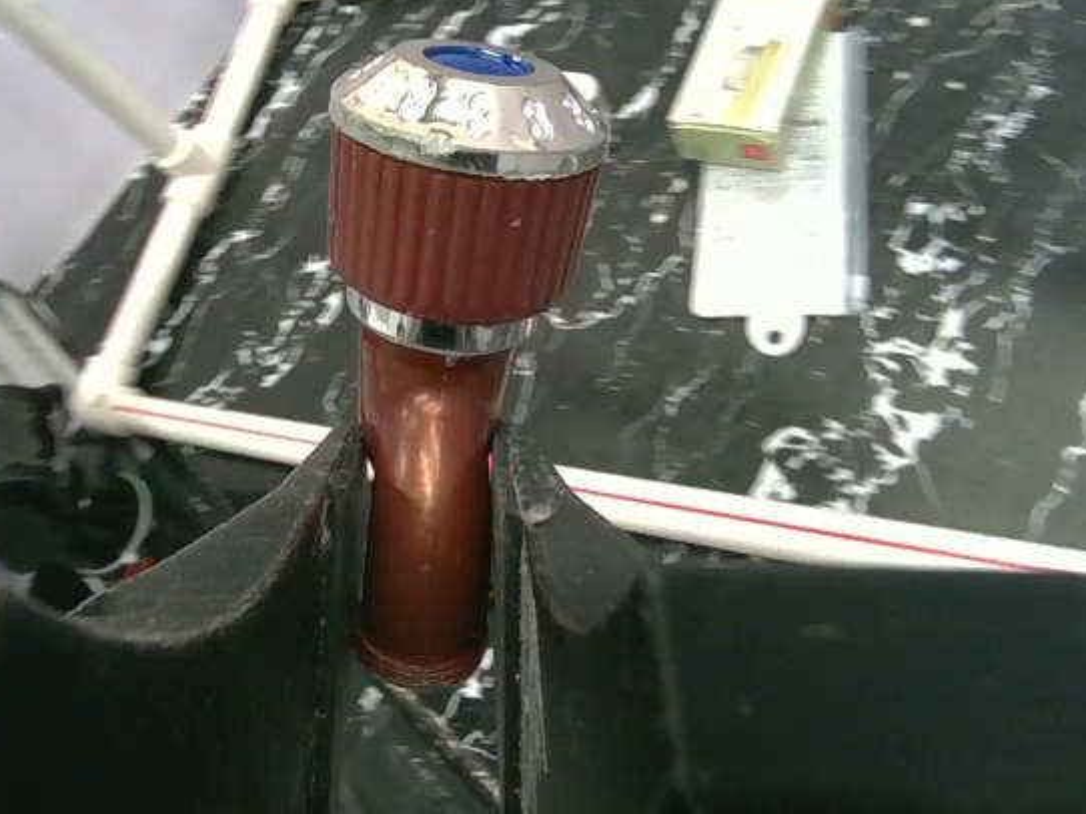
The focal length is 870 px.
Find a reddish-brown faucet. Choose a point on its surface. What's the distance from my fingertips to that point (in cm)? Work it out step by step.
Where the fingertips would meet: at (428, 445), depth ~ 14.9 cm
Reddish-brown faucet: at (469, 141), depth ~ 10.4 cm
Ahead = object depth - fingertip depth = 10.4 - 14.9 = -4.5 cm
Right of the fingertips ~ 0.7 cm
Down from the fingertips ~ -4.1 cm
Straight-line distance = sqrt(ahead**2 + right**2 + down**2) = sqrt((-4.5)**2 + 0.7**2 + (-4.1)**2) = 6.1 cm
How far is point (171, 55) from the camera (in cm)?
77.4
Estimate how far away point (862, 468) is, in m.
0.386
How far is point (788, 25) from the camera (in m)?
0.451
